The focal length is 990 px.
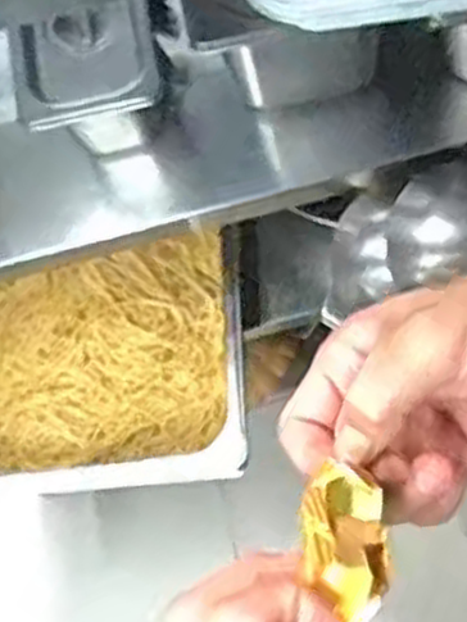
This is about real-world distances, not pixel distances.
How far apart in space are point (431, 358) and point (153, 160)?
56.3cm

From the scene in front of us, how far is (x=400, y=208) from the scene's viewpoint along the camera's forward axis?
81.8 centimetres

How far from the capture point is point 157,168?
87.3 cm

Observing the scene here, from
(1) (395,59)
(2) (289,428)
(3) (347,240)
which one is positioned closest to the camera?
(2) (289,428)

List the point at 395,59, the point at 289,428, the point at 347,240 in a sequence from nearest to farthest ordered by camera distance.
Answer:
1. the point at 289,428
2. the point at 395,59
3. the point at 347,240

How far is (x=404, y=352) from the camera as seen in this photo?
1.136 ft

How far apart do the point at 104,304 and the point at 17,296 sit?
0.088 metres

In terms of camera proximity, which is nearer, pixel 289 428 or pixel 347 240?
pixel 289 428

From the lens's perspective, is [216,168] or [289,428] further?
[216,168]

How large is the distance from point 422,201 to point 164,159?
22.9 cm

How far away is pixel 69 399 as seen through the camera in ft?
3.458

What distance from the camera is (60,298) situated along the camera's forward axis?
3.433 ft

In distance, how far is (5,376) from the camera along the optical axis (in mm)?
1087

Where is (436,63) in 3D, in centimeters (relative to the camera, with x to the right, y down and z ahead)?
(16.8, -20.6, 80.0)

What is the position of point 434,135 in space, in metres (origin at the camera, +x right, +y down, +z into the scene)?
(0.171, -0.150, 0.824)

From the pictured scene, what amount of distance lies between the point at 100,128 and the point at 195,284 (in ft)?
0.902

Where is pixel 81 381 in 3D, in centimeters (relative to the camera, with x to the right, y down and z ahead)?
(-15.4, 7.2, 105.3)

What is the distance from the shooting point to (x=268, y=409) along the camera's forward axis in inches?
54.00

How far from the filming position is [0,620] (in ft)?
6.842

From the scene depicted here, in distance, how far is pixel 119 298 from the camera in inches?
41.36

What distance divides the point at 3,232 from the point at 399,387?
65.2 centimetres

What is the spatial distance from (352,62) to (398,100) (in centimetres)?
5.4

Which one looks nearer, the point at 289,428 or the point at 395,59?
the point at 289,428
